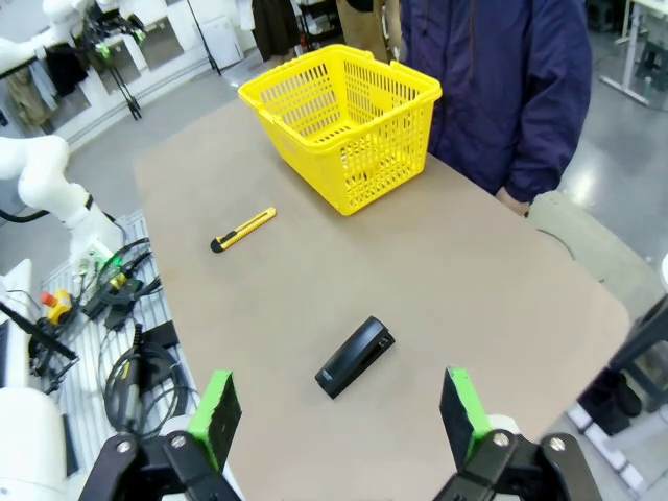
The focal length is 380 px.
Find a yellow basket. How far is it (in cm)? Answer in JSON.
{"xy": [347, 117], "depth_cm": 85.9}
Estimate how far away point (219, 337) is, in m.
0.583
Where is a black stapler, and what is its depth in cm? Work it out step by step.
Position in the image: (370, 341)
Endpoints: (323, 388), (385, 326)
Span in the image = sqrt((385 - 323)^2 + (388 - 326)^2) = 88 px
Physical span ≈ 11.4 cm
Depth = focal length * physical span / span in the image = 380 * 11.4 / 88 = 49.2 cm
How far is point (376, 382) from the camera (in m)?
0.486
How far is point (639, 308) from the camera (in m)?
1.271
